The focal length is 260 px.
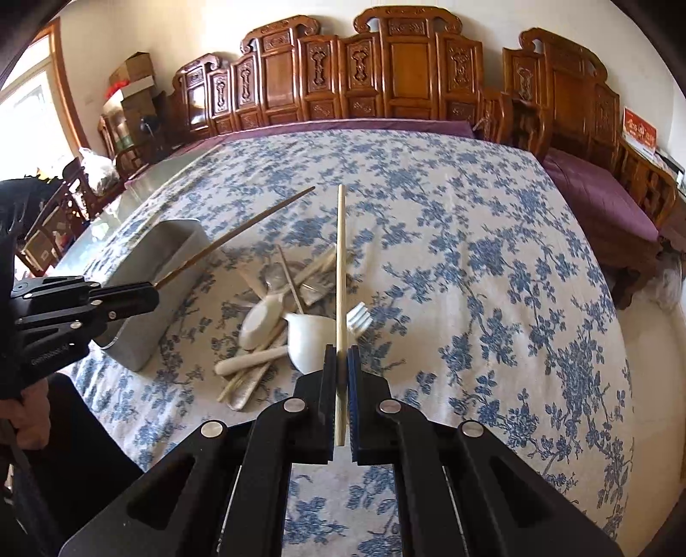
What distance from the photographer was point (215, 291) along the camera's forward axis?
291mm

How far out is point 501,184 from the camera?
381mm

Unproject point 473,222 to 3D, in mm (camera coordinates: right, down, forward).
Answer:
(179, -91, 318)

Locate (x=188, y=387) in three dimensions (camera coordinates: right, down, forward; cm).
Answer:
(-14.8, 9.5, 21.2)

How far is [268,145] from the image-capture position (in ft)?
2.061

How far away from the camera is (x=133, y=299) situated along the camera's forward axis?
137mm

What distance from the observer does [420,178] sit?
1.330ft

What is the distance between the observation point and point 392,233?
317 millimetres

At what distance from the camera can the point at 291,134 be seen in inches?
26.38

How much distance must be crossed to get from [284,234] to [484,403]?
0.998ft

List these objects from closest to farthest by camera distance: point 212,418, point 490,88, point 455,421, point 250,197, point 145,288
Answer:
point 145,288 → point 455,421 → point 212,418 → point 250,197 → point 490,88

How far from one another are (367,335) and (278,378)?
0.087m

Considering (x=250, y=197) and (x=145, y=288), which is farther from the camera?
(x=250, y=197)

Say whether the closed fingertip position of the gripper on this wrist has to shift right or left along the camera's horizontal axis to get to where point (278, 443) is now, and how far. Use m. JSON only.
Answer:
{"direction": "left", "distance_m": 0.017}

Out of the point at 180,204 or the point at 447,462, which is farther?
the point at 180,204

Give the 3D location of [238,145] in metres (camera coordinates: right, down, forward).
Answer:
(-0.324, -0.454, 0.699)

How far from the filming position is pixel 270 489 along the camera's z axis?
0.043 metres

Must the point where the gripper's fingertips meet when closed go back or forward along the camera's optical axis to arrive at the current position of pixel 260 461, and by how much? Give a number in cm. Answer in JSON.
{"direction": "back", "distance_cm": 7.8}

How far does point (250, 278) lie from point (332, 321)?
0.405ft

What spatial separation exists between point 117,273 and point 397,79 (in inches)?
51.63

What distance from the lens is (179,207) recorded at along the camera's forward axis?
0.472 m

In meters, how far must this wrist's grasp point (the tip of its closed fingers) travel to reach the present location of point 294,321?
0.102

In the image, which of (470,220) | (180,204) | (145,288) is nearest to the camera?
(145,288)

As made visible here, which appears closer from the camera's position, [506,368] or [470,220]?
[506,368]

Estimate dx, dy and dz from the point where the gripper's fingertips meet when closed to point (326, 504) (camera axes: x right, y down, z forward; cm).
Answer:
(-1.2, 11.7, 1.3)

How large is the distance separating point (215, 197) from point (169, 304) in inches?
11.40

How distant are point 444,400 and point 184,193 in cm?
64.1
